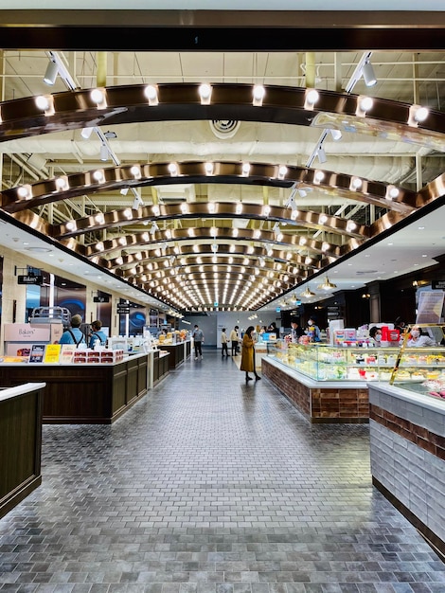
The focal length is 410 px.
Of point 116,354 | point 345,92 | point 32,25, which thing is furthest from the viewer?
point 116,354

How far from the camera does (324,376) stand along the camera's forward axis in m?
6.94

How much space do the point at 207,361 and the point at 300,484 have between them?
18225mm

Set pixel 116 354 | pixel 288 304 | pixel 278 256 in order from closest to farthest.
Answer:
pixel 116 354
pixel 278 256
pixel 288 304

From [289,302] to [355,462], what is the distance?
1959cm

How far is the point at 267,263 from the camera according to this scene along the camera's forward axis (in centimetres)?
1507

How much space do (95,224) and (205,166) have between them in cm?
335

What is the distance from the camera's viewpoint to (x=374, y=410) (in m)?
4.17

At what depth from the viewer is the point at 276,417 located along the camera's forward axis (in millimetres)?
7258

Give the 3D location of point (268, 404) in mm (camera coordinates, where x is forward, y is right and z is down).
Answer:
(8492, 944, 2230)

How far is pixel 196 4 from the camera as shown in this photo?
2.85 m

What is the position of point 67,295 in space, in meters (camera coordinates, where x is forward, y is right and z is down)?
(15.48, -5.80, -0.05)

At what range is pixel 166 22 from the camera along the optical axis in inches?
113

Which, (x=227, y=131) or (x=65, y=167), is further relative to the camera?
(x=65, y=167)

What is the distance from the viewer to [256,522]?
3.30m

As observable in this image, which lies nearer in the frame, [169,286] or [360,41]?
[360,41]

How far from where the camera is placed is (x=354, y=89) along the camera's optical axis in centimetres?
644

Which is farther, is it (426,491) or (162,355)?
(162,355)

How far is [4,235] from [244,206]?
5126 mm

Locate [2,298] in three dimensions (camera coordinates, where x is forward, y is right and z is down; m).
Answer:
(10.52, -5.61, 0.06)

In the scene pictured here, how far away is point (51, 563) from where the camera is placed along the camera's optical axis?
2.72 metres

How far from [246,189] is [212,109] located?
5.42m

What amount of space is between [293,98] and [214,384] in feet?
29.6
